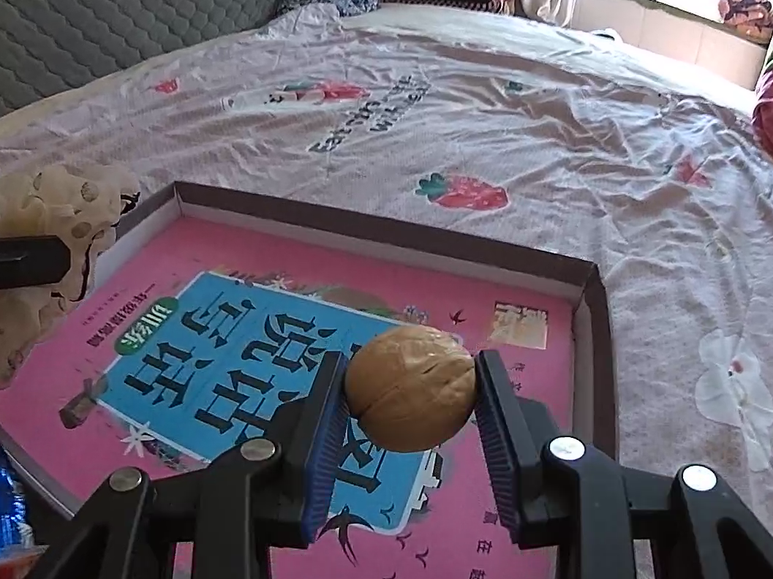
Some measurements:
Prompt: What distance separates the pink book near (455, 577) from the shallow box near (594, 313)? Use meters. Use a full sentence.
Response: The Euclidean distance from the pink book near (455, 577) to the shallow box near (594, 313) measures 0.151 meters.

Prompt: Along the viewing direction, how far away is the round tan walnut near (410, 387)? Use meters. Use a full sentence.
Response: From where the picture was taken, the round tan walnut near (410, 387) is about 0.100 meters away.

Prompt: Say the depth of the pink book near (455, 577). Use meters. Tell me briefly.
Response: The depth of the pink book near (455, 577) is 0.128 meters.

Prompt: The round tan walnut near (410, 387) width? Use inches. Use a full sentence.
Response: Edge to edge, the round tan walnut near (410, 387) spans 1.3 inches.

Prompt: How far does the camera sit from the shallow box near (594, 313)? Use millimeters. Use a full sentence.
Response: Along the camera's viewing axis, the shallow box near (594, 313) is 226 millimeters out.

